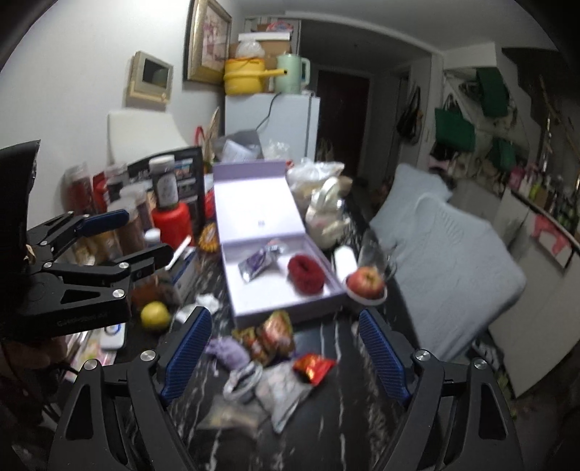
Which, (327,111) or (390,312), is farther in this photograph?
(327,111)

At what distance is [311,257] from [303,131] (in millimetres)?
862

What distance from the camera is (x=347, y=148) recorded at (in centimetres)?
359.9

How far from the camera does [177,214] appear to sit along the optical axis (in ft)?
1.495

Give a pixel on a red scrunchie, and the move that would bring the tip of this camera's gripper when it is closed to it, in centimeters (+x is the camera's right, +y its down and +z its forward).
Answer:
(305, 273), offset (4.2, 1.9, 34.7)

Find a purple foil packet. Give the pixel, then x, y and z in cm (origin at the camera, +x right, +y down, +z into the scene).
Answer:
(257, 263), at (-6.3, 3.6, 50.7)

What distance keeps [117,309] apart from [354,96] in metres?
4.169

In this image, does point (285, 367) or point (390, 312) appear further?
point (390, 312)

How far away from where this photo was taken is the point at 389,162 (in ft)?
9.249

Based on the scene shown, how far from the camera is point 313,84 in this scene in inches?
119.64

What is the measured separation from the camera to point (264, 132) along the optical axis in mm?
1086

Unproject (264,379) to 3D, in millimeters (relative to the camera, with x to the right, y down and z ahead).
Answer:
(-31, 198, 291)

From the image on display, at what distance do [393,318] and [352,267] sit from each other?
0.162 meters

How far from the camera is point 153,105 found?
1.793ft

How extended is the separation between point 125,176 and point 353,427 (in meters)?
0.643

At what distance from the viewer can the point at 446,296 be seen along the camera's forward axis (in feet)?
1.544

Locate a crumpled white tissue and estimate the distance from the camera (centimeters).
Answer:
[208,301], 42.8 centimeters

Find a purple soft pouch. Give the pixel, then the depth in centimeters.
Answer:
(228,350), 32.9 centimeters

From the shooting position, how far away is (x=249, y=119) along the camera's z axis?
1046mm

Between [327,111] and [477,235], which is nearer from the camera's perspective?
[477,235]

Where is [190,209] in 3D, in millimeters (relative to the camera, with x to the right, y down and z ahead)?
(-261, -102, 566)

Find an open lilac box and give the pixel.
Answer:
[272, 301]
